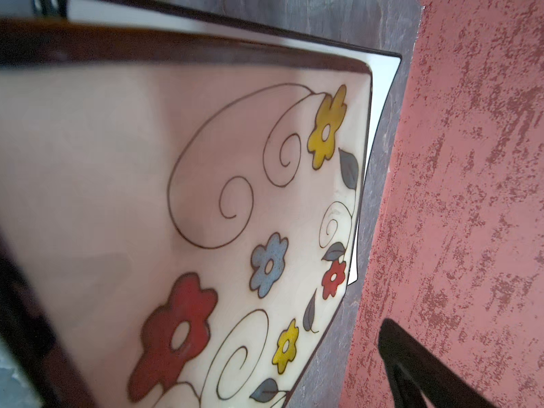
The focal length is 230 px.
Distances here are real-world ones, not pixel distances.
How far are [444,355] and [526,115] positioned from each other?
34.8cm

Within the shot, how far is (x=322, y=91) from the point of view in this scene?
0.438 feet

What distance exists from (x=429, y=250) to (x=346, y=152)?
28.3 cm

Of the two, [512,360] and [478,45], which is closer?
[478,45]

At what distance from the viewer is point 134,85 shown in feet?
0.207

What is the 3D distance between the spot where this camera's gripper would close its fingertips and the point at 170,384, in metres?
0.045

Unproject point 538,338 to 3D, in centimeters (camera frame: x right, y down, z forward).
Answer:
(33.6, 15.9, 30.0)

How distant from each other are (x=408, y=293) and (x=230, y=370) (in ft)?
1.265

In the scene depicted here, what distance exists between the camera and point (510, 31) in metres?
0.256

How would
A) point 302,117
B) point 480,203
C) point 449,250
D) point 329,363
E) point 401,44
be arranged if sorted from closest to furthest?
point 302,117
point 401,44
point 480,203
point 449,250
point 329,363

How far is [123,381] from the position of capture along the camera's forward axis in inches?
3.08

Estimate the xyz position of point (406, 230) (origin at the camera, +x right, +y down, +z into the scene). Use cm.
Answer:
(22.0, 4.1, 38.4)

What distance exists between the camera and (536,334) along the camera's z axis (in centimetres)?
30.0

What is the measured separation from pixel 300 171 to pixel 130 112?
9.3 cm

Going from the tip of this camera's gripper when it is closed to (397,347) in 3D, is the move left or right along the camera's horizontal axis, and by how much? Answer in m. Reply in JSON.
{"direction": "right", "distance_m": 0.048}

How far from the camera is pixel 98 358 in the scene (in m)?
0.069

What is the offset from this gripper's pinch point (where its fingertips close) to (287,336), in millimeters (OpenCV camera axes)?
(15, 44, 82)

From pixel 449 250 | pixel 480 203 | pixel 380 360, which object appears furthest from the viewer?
pixel 380 360

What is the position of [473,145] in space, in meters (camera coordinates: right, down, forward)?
(0.256, -0.070, 0.298)

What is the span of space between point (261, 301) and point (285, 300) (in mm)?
29

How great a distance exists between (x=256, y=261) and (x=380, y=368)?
52.6 centimetres

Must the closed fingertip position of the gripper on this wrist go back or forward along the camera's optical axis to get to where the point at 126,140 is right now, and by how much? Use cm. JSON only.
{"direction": "back", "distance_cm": 3.0}

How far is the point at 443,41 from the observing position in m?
0.295

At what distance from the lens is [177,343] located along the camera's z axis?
0.309ft

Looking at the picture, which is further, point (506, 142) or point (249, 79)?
point (506, 142)

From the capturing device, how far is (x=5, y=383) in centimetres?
9.9

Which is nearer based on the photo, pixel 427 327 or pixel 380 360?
pixel 427 327
